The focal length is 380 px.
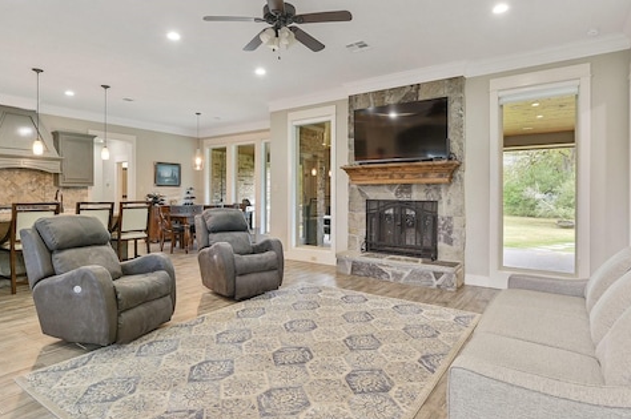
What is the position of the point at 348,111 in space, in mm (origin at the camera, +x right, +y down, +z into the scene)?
(504, -1555, 5896)

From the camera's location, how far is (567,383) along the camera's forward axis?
1.20 m

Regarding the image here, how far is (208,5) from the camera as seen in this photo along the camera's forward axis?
128 inches

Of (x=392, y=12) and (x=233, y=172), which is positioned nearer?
(x=392, y=12)

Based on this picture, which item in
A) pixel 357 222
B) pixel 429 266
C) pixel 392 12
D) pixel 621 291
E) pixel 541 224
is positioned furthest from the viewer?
pixel 541 224

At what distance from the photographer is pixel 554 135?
8158mm

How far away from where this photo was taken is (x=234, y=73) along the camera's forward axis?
5170mm

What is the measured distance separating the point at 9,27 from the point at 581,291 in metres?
5.58

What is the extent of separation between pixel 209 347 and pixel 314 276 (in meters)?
2.64

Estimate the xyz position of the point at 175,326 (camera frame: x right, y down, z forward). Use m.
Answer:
(-1.22, 1.01, 3.25)

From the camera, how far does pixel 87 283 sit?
264cm

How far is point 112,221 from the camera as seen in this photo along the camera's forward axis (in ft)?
16.5

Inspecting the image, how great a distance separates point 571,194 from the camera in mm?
8410

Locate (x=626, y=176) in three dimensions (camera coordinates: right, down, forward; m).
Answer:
(3.23, -0.35, 4.03)

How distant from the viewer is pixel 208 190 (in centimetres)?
968

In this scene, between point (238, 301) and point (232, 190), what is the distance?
554cm

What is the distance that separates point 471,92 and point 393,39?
57.6 inches

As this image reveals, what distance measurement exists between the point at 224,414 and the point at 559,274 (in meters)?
4.76

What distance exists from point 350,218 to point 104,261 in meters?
3.61

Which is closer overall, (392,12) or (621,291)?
(621,291)

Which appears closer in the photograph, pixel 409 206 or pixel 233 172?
pixel 409 206

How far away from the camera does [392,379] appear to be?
7.95 ft

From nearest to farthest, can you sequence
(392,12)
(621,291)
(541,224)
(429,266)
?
(621,291) < (392,12) < (429,266) < (541,224)
